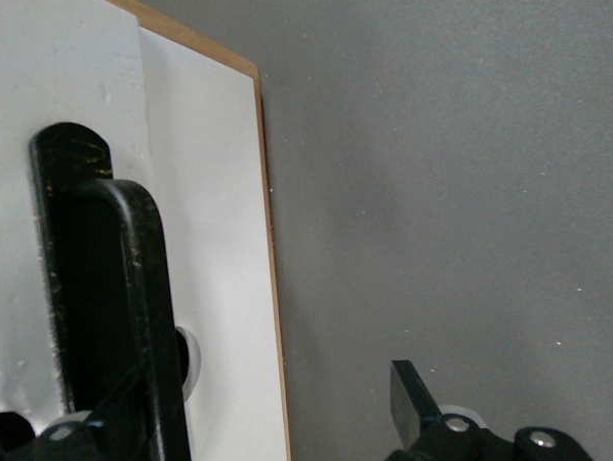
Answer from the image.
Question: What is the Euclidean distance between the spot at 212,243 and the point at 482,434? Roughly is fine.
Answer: 15 cm

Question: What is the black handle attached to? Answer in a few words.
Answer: A white board or panel

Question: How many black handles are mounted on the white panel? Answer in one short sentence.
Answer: There is one black handle.

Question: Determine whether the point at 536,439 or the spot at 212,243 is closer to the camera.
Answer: the point at 536,439

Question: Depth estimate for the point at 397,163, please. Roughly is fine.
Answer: 25 cm

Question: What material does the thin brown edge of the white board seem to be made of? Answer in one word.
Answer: Wood

